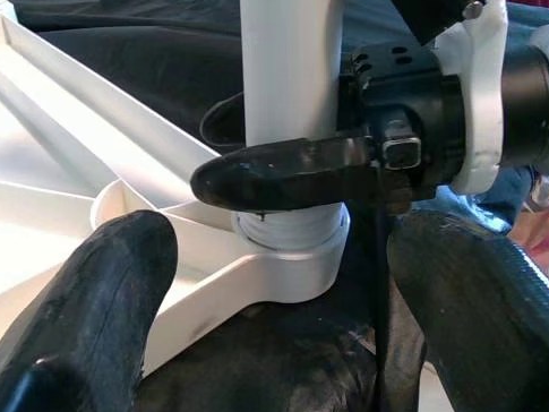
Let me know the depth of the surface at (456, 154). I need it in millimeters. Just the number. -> 169
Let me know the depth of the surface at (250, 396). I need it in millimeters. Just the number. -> 172
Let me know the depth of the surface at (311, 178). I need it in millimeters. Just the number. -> 164
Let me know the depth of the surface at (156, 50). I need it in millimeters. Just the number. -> 397
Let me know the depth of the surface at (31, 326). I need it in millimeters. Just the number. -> 59
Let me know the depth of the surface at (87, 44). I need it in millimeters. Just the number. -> 418
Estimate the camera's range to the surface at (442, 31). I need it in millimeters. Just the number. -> 157
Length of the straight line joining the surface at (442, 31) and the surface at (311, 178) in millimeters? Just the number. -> 64
